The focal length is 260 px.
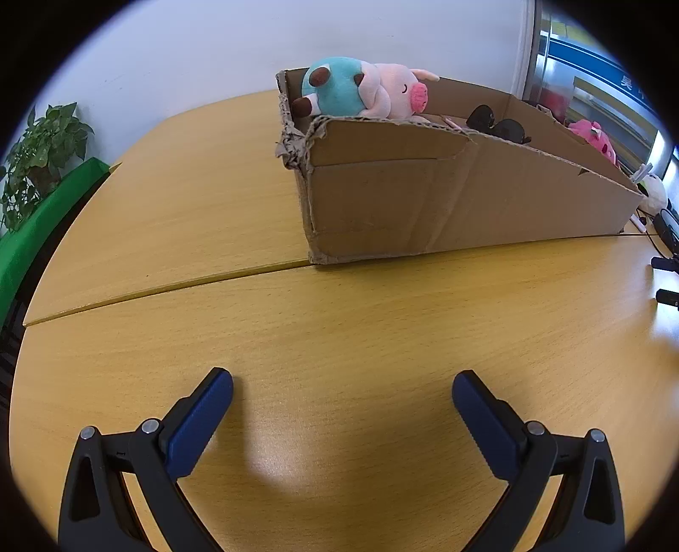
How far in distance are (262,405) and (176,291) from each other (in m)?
0.11

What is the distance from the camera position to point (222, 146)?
0.32 metres

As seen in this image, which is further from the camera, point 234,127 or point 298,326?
point 234,127

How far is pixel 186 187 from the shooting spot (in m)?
0.26

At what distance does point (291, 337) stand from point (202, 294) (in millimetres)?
74

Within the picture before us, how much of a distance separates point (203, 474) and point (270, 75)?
0.88 m

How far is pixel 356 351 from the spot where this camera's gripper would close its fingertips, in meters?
0.02

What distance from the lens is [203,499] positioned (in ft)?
0.30

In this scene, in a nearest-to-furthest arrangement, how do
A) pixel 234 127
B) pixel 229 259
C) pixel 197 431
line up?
pixel 197 431
pixel 229 259
pixel 234 127

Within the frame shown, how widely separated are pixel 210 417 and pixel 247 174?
0.844 ft

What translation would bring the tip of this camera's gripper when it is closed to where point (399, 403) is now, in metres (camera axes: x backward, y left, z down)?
(0.004, -0.031, 0.022)

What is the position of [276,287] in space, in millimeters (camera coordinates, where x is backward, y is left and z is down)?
(-167, 42, -4)

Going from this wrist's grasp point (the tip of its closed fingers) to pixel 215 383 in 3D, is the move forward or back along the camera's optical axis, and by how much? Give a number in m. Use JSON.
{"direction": "back", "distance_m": 0.035}

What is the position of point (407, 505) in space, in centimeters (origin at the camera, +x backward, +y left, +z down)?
(-9.3, -3.3, 10.3)

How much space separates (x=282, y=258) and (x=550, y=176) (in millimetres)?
195

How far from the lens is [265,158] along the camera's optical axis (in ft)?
0.92

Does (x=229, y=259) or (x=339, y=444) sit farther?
(x=229, y=259)

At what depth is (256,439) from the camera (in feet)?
0.38

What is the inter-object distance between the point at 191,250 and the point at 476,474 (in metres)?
0.25

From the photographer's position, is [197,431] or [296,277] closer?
[197,431]

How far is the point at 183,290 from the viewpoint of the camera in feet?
0.55

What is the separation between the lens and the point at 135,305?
16.0 centimetres

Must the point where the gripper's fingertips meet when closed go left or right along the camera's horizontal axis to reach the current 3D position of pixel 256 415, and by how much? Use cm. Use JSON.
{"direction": "left", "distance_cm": 4.4}

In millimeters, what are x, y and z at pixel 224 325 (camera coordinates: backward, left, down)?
(-152, 73, 20)

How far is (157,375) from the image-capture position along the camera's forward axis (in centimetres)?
13.3

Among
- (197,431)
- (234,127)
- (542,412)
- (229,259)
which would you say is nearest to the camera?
(197,431)

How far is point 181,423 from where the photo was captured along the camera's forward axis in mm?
64
